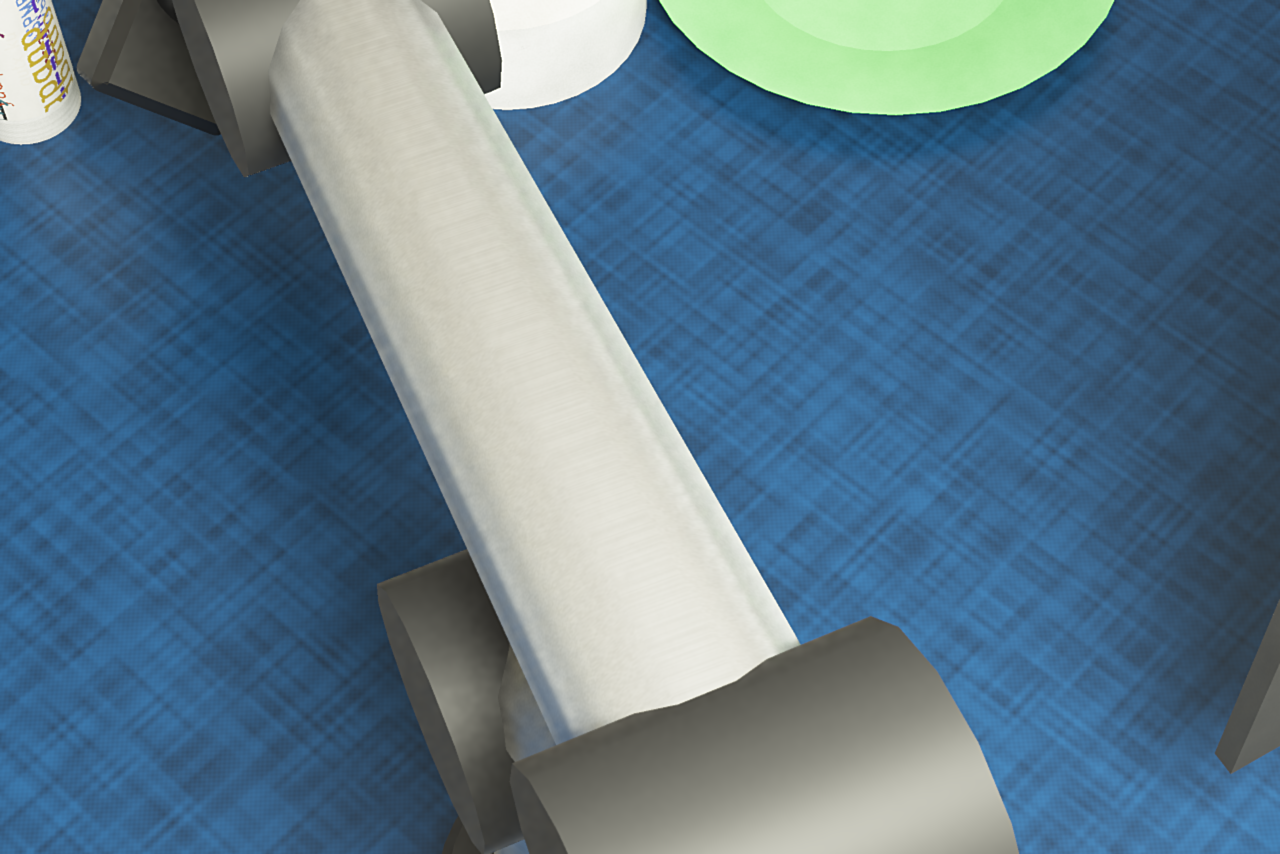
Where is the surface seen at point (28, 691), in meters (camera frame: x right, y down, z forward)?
(-0.218, 0.094, 0.855)

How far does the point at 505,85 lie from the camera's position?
98.8 cm

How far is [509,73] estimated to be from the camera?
0.982 meters

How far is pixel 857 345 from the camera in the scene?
931 mm

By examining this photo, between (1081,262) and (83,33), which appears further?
(83,33)

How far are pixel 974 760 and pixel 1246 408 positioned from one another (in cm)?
47.0

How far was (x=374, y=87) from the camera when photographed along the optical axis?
671 millimetres

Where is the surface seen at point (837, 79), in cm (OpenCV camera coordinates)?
(8.2, -14.4, 99.0)

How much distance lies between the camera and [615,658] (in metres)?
0.516

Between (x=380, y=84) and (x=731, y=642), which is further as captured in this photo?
(x=380, y=84)

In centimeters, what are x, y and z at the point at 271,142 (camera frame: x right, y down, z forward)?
(-11.2, -8.6, 72.6)

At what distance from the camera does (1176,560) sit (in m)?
0.876

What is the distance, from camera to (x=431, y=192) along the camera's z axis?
24.96 inches

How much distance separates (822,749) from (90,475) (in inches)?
19.42

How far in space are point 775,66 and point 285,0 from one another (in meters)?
0.327

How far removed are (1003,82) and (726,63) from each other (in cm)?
11.4

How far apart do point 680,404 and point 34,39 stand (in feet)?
0.973

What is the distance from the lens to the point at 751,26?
1.010 meters

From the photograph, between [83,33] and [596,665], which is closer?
[596,665]

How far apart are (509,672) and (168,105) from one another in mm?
352

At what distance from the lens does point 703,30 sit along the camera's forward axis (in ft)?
3.292

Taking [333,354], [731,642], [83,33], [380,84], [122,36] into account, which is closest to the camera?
[731,642]

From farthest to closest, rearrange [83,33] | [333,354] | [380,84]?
[83,33]
[333,354]
[380,84]
